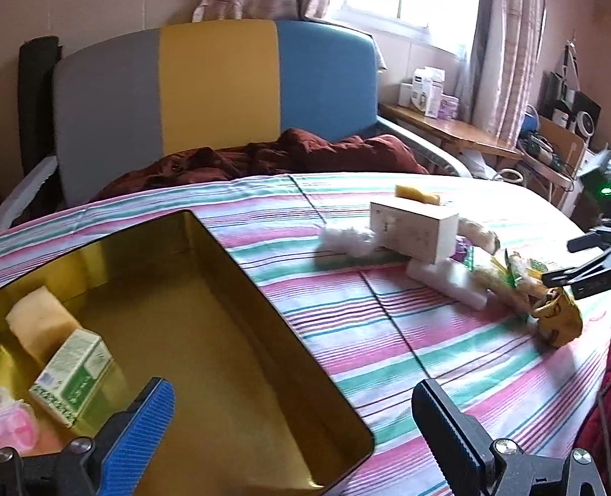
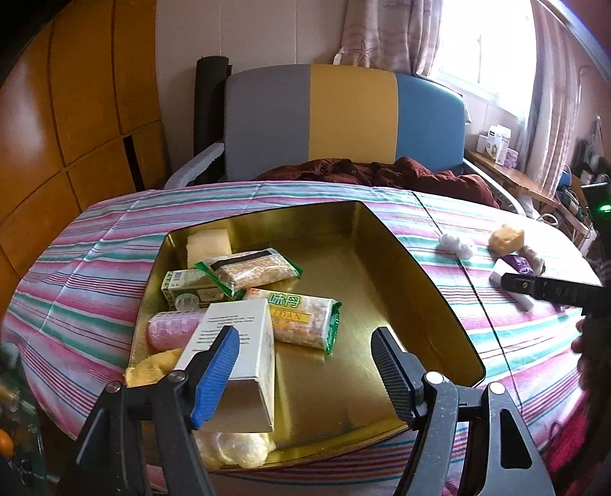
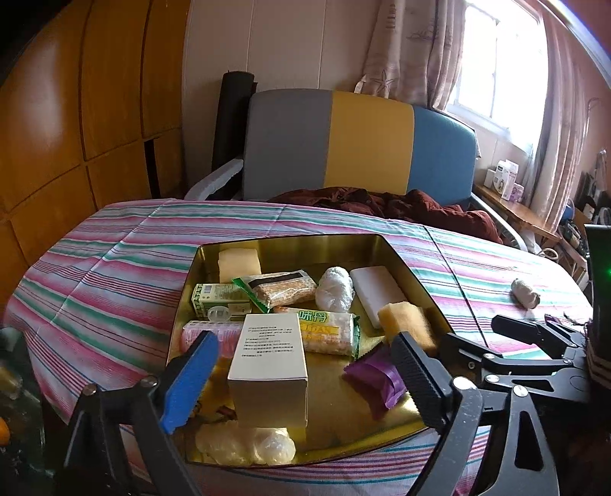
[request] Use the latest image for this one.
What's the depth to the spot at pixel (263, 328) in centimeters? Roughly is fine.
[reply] 19 cm
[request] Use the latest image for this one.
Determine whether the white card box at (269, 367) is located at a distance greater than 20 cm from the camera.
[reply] No
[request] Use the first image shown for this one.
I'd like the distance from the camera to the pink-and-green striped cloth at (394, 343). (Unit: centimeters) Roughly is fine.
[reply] 25 cm
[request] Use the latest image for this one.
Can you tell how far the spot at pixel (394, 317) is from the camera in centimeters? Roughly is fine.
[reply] 22 cm
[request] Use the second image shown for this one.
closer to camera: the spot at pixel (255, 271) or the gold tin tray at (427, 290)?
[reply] The gold tin tray at (427, 290)
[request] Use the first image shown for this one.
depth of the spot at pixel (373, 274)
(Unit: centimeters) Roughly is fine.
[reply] 32 cm
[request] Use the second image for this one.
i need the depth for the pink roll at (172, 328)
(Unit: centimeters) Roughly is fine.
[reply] 18 cm
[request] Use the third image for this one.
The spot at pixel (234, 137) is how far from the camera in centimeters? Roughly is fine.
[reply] 100 cm
